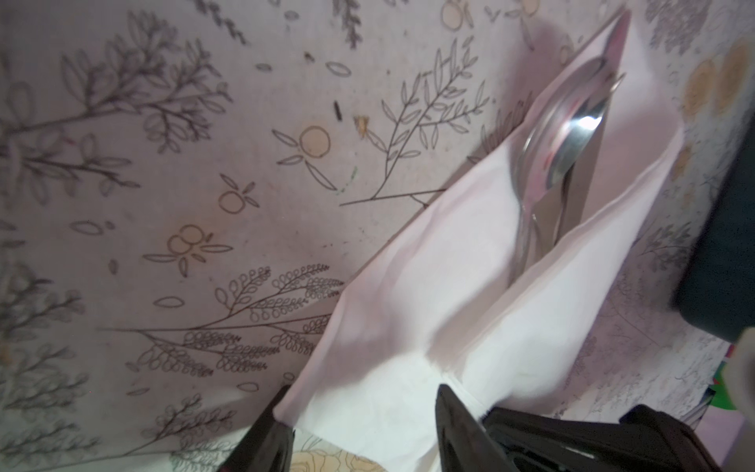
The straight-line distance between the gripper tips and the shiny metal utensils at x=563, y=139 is 114 mm.
